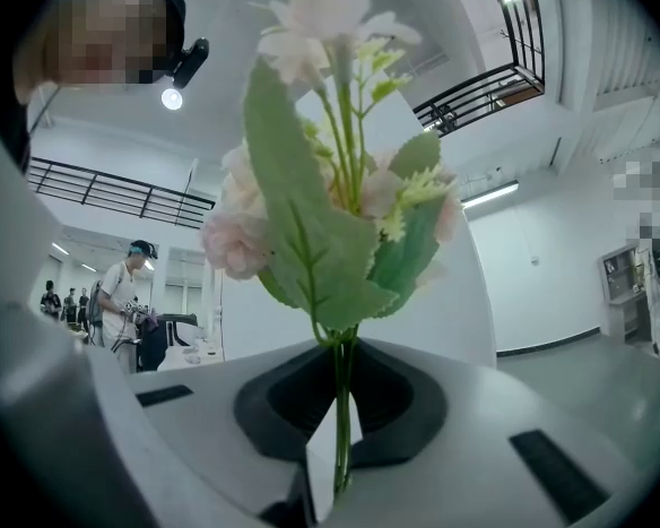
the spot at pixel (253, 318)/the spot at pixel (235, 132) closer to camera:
spot at pixel (253, 318)
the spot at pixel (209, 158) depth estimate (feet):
12.4
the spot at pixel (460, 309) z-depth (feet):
0.6
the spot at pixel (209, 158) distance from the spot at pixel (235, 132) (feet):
3.4
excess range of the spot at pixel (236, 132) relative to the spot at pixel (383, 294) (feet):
12.0
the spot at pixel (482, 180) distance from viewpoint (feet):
5.9
